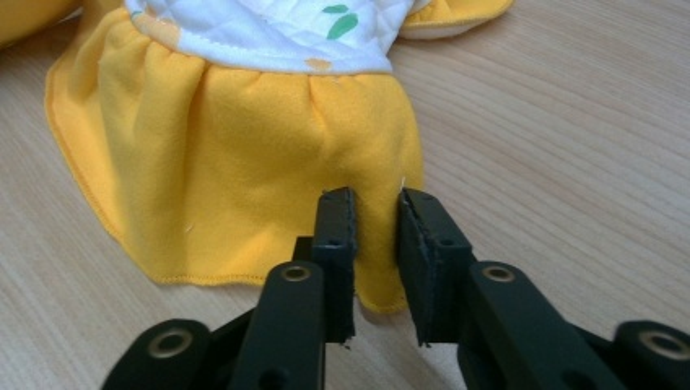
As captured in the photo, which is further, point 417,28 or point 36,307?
point 417,28

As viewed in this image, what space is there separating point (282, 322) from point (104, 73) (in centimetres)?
11.0

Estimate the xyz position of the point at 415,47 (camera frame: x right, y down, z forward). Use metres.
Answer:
(0.034, -0.070, 0.169)

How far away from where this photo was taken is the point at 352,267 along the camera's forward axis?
75 mm

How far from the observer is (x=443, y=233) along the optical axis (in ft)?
0.25

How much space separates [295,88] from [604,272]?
11.4cm

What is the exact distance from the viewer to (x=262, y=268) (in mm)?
101

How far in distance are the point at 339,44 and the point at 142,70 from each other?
0.207 feet

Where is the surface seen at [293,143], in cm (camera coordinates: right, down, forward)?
(-1.3, -1.3, 9.4)

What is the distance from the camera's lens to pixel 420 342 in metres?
0.08

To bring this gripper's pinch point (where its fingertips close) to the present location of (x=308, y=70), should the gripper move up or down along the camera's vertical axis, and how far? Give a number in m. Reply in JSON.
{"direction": "up", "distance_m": 0.041}

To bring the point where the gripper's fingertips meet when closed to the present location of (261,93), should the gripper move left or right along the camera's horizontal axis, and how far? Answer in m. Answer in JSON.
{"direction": "left", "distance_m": 0.031}

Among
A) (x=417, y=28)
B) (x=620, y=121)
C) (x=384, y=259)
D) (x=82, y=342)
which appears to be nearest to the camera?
(x=384, y=259)

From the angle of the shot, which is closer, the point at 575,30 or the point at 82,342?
the point at 82,342

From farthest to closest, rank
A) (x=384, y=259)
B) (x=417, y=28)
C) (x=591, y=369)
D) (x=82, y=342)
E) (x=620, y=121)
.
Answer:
(x=417, y=28) > (x=620, y=121) > (x=82, y=342) > (x=384, y=259) > (x=591, y=369)

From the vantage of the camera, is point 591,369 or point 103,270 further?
point 103,270

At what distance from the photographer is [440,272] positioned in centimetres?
7.2

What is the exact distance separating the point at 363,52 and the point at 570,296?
0.10 m

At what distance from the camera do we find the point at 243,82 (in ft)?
0.31

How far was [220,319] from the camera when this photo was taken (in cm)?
9.7

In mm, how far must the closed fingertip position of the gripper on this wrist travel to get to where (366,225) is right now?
18

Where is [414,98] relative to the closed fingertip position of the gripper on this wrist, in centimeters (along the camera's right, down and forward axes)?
(2.2, -4.9, 4.2)

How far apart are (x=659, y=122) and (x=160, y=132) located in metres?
0.18

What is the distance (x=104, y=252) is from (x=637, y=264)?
18.5cm

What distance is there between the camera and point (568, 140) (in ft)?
0.46

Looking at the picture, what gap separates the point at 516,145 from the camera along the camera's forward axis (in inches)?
5.51

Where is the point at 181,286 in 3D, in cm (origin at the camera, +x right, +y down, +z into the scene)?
(-4.8, 2.7, 10.4)
